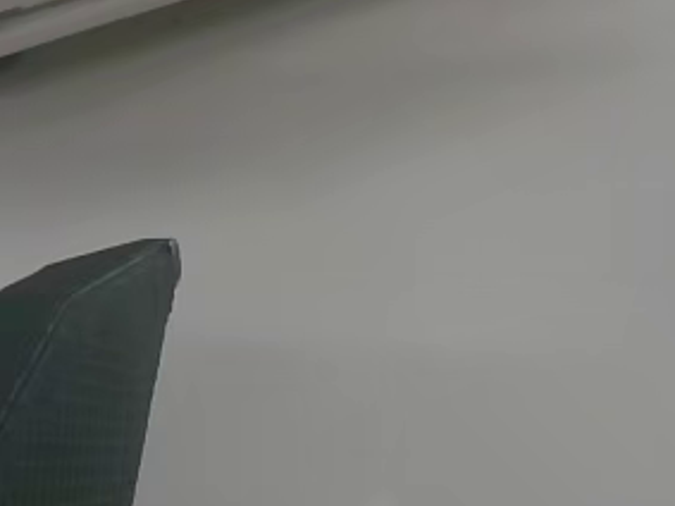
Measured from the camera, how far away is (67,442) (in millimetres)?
75

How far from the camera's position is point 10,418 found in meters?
0.07

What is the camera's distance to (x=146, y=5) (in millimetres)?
261

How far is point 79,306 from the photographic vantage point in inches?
3.14

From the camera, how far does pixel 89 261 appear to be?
9.3 cm

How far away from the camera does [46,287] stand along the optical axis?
82mm

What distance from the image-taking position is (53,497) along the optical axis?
0.07 metres

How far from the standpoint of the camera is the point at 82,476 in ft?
0.26

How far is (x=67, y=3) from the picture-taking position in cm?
25.3
